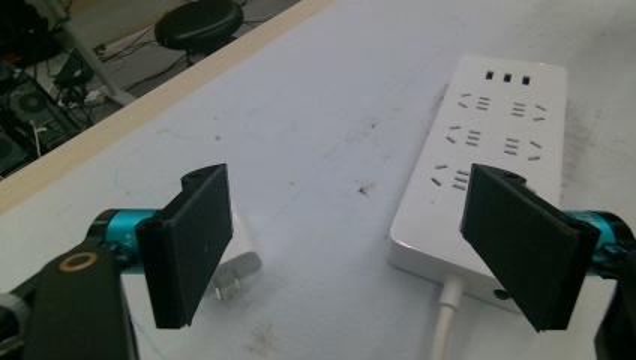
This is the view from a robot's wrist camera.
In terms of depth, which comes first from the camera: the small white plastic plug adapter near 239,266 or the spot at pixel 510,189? spot at pixel 510,189
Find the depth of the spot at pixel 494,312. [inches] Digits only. 7
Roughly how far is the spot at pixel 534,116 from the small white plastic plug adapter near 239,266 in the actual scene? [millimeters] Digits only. 237
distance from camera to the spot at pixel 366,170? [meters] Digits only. 0.27
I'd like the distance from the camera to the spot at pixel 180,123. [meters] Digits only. 0.34
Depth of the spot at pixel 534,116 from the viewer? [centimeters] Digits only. 24
